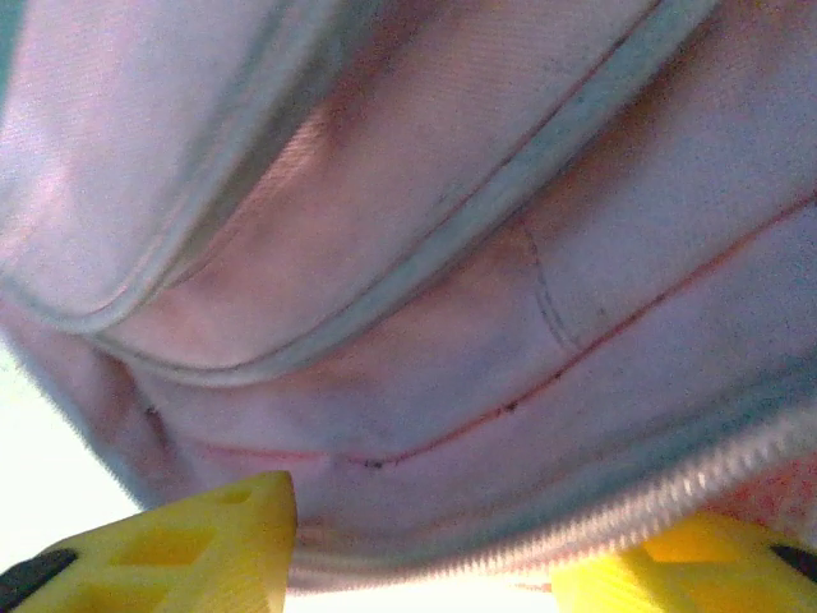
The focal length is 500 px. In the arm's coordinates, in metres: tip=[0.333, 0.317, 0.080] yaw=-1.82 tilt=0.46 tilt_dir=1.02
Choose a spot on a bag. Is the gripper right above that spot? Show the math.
Bag: pixel (466, 264)
Going straight down, the gripper lands at: (417, 497)
Error right in the image ≈ 0.004 m
Error up in the image ≈ 0.042 m
Image right, in the arm's axes = (cos(yaw), sin(yaw)) = (cos(-1.82), sin(-1.82)) = (-0.247, -0.969)
Image up, in the arm's axes = (-sin(yaw), cos(yaw)) = (0.969, -0.247)
Move = error right × image right + error up × image up = 0.004 × (-0.247, -0.969) + 0.042 × (0.969, -0.247) = (0.040, -0.014) m
Target = tip + move = (0.333, 0.317) + (0.040, -0.014) = (0.373, 0.303) m
Length of the move = √(0.040² + (-0.014)²) = 0.042 m
Lined up (within 0.02 m)? 0.042 ≥ 0.02, so no
